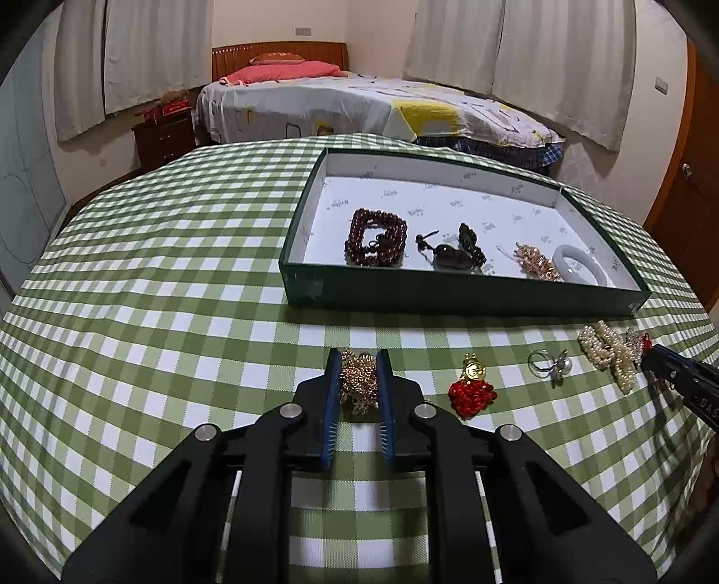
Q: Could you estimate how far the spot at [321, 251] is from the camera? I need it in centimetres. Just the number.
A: 19.9
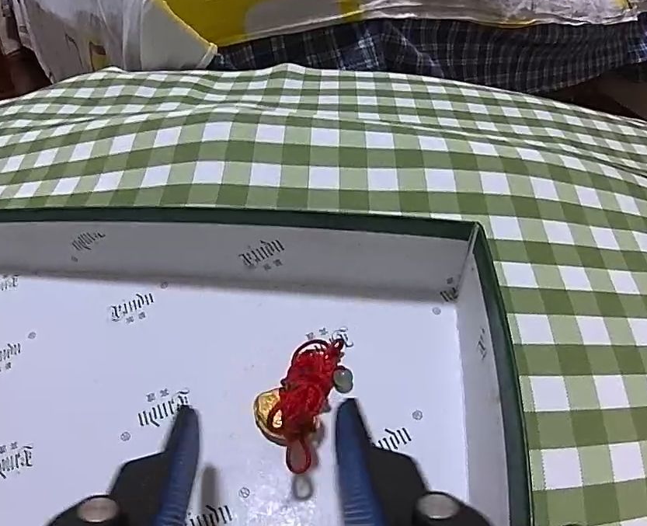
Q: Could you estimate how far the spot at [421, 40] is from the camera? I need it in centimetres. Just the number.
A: 52.5
